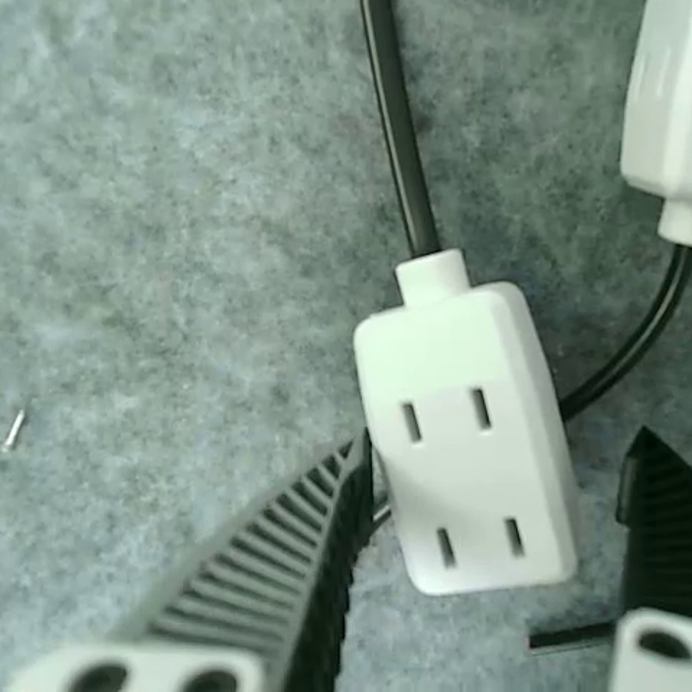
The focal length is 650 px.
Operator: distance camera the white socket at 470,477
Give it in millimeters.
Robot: 96 millimeters
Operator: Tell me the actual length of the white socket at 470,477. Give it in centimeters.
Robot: 5.0 centimeters
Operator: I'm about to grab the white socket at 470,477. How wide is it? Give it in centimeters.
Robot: 2.8 centimeters
